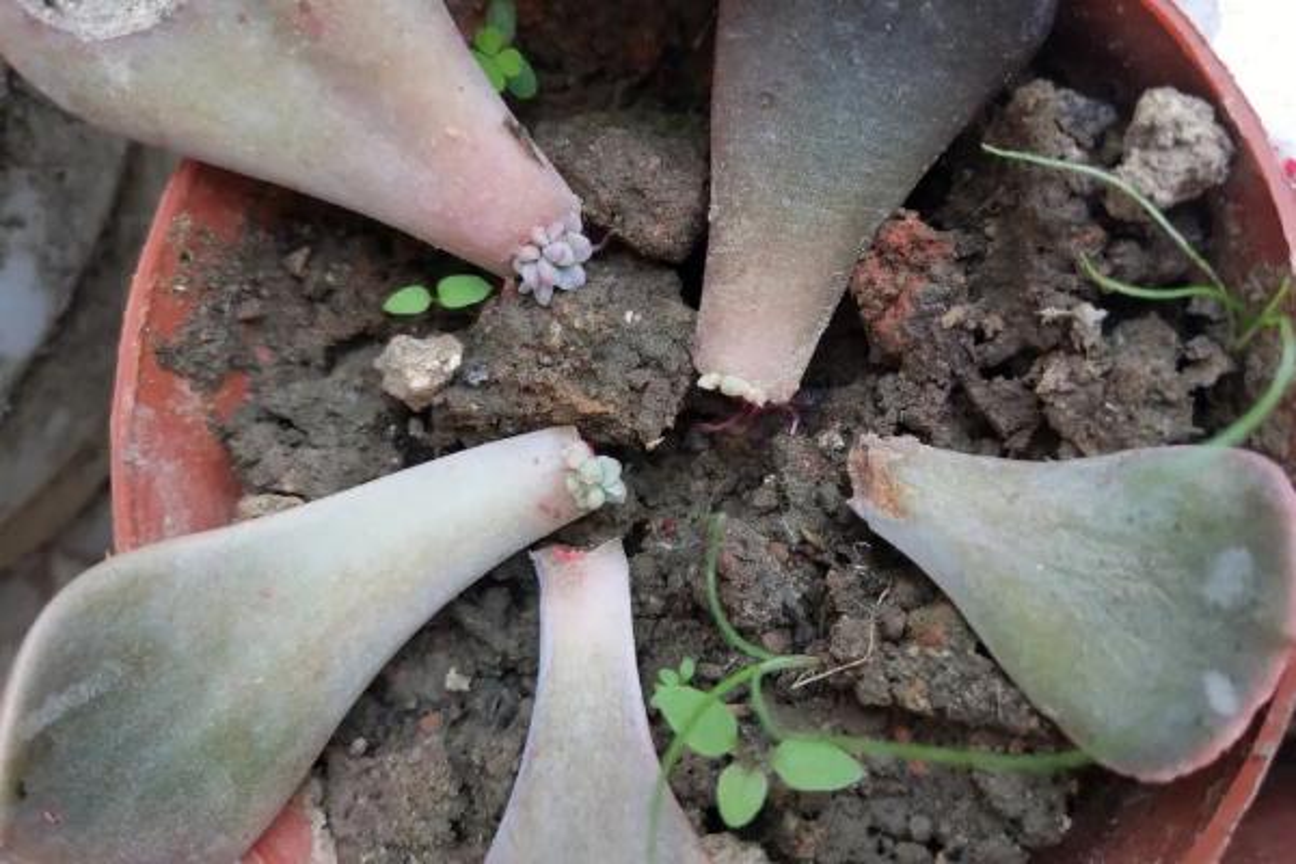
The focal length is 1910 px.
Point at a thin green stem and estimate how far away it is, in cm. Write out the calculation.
Position in the image: (960, 754)
Opposite edges: (808, 737), (1089, 763)
Span in pixels = √((1089 - 808)² + (763 - 737)²) = 282 px
Actual span ≈ 2.2 cm
Distance from the camera = focal length × actual span / span in pixels = 1910 × 2.2 / 282 = 14.9 cm
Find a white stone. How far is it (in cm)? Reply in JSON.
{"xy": [420, 368], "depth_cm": 16.9}
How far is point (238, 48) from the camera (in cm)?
16.4
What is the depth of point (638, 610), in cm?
17.0
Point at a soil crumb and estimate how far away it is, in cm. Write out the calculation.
Position in the image: (575, 361)
Opposite edges: (433, 411), (692, 322)
Span in pixels = √((692 - 433)² + (411 - 322)²) = 274 px
Actual span ≈ 2.4 cm
Distance from the camera = focal length × actual span / span in pixels = 1910 × 2.4 / 274 = 16.7 cm
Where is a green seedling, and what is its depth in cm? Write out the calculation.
Position in the image: (789, 748)
Opposite edges: (655, 696), (1087, 761)
Span in pixels = √((1087 - 655)² + (761 - 696)²) = 437 px
Actual span ≈ 3.6 cm
Distance from the camera = focal length × actual span / span in pixels = 1910 × 3.6 / 437 = 15.7 cm
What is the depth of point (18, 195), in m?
0.213
